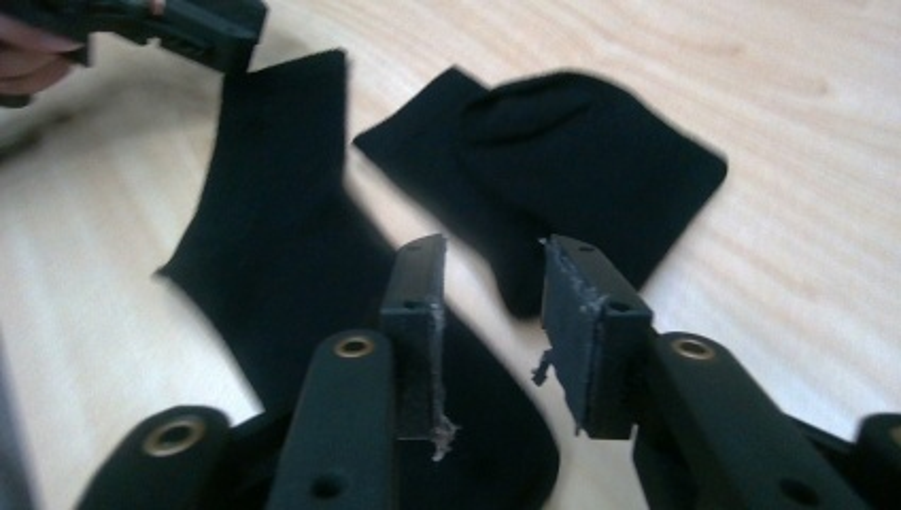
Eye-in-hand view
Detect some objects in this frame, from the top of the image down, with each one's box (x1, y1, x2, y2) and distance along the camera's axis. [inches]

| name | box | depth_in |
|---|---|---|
| black cloth | [159, 51, 559, 510] | 8.1 |
| black cloth | [355, 68, 727, 317] | 8.2 |

